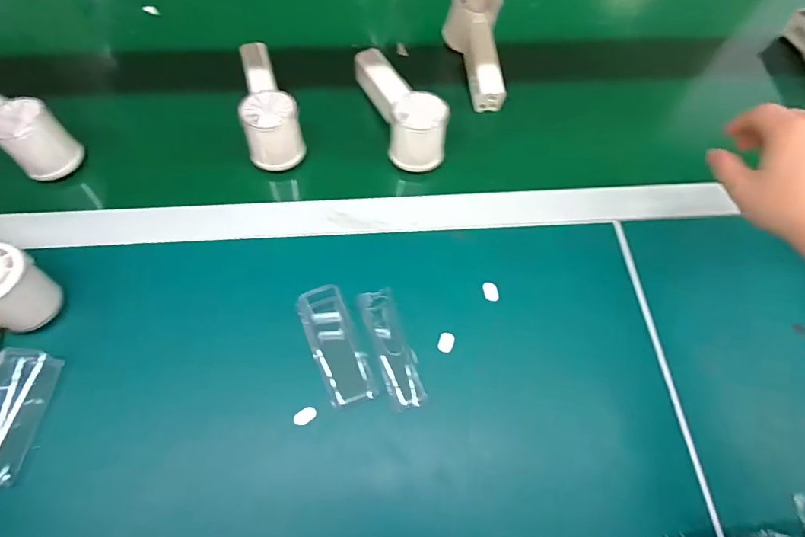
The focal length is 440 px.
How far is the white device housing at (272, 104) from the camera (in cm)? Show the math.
Endpoints: (247, 43), (283, 172)
Actual span ~ 14.2 cm
Span in the image = sqrt((283 - 247)**2 + (172 - 43)**2) = 134 px
Depth = focal length * actual span / span in the image = 440 * 14.2 / 134 = 46.6 cm
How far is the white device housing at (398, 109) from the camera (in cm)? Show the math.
Endpoints: (375, 48), (427, 172)
Actual span ~ 14.3 cm
Span in the image = sqrt((427 - 375)**2 + (172 - 48)**2) = 134 px
Depth = focal length * actual span / span in the image = 440 * 14.3 / 134 = 47.0 cm
